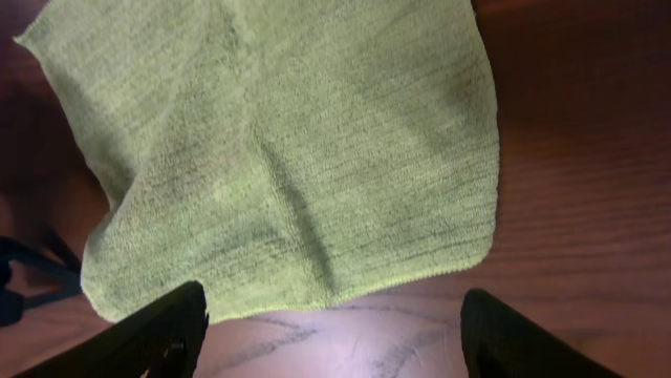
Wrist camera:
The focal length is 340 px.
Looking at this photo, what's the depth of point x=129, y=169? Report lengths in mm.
Roughly 254 mm from the viewpoint.
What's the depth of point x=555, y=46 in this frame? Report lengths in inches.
It's roughly 7.0 in from the lens.
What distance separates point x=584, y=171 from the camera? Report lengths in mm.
That's 178 mm.
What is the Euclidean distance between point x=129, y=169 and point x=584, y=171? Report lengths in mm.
Looks like 296 mm.
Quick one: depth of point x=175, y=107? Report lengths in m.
It's 0.243 m away.
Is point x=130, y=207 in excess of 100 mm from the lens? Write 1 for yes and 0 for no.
1
